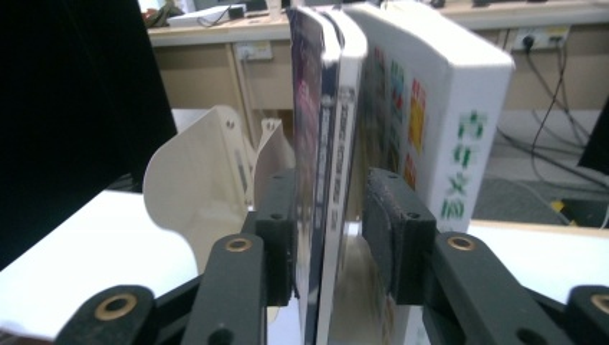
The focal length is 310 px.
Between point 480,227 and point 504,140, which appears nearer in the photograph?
point 480,227

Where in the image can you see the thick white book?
[431, 108]

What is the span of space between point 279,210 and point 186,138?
0.25 metres

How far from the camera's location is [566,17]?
3.755 ft

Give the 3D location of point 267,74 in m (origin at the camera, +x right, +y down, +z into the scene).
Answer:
(-0.181, -0.491, 1.547)

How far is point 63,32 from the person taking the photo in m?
1.15

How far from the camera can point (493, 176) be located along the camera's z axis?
60.25 inches

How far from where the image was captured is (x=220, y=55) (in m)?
1.53

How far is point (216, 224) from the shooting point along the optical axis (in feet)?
1.18

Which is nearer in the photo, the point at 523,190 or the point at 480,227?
the point at 480,227

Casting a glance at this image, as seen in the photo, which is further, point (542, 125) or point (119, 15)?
point (542, 125)

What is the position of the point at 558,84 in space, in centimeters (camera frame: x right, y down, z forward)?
(104.0, -36.6, 127.1)

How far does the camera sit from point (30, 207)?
3.837 feet

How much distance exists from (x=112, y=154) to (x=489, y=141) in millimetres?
1710

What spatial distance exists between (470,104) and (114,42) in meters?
1.42

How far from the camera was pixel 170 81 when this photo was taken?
1.68 m

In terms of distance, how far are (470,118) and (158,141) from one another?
59.58 inches

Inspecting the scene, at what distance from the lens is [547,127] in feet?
5.70
